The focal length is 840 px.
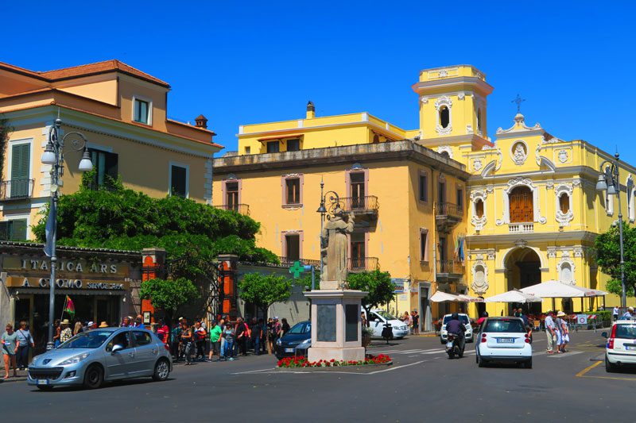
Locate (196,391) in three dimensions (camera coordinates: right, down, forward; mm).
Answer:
(-2557, 3807, 17703)

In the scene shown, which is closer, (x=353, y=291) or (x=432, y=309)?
(x=353, y=291)

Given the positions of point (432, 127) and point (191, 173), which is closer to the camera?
point (191, 173)

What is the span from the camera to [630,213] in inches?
2657

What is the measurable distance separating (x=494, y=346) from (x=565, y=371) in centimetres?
210

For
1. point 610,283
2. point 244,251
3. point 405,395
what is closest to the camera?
point 405,395

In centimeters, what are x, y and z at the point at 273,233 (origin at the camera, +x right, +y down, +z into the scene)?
(-297, 147, 5544)

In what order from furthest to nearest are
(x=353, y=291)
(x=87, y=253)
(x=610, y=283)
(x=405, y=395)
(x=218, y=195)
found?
(x=218, y=195)
(x=610, y=283)
(x=87, y=253)
(x=353, y=291)
(x=405, y=395)

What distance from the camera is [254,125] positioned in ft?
211

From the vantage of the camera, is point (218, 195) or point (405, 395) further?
point (218, 195)

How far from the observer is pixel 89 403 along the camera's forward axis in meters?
15.6

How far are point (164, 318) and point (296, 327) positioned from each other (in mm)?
5343

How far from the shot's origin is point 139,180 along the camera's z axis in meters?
37.4

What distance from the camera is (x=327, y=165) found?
54188 millimetres

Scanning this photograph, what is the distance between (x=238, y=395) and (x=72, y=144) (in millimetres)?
20180

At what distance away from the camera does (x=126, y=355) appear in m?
20.0

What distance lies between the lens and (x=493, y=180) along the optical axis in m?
61.6

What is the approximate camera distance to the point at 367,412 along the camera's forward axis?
14023 millimetres

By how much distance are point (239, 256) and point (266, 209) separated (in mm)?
18073

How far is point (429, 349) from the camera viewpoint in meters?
35.1

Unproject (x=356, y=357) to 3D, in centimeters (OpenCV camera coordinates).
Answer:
(106, 402, 2306)

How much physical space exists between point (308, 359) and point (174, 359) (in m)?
8.35

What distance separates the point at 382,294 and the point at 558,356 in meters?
12.4
